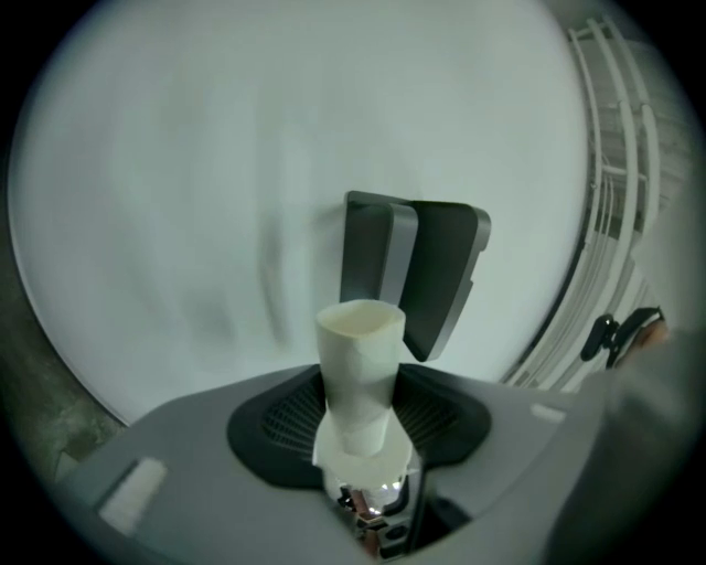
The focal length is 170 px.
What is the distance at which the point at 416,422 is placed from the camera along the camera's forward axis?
0.066m

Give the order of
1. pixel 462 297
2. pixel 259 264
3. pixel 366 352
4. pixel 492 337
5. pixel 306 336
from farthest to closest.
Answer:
pixel 492 337 > pixel 306 336 > pixel 259 264 > pixel 462 297 > pixel 366 352

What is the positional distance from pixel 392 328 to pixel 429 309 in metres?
0.103

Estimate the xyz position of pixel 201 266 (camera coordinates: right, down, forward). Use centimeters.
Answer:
(-17.1, -1.8, 14.7)

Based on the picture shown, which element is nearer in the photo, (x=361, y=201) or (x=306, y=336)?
(x=361, y=201)

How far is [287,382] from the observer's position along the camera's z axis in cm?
6.5

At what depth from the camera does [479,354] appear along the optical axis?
0.307 metres

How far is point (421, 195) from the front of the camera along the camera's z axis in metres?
0.170

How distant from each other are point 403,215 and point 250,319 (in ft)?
0.655

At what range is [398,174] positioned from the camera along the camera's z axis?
0.157 meters

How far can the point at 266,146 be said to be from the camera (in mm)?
121

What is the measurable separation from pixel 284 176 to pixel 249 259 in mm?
92

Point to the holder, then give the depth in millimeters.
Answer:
(417, 272), 173 millimeters

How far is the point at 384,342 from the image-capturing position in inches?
2.65

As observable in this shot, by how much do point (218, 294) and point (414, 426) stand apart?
0.220m

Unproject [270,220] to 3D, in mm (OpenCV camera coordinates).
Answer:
(-83, -62, 149)

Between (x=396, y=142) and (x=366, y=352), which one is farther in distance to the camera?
(x=396, y=142)

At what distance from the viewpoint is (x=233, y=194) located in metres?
0.131
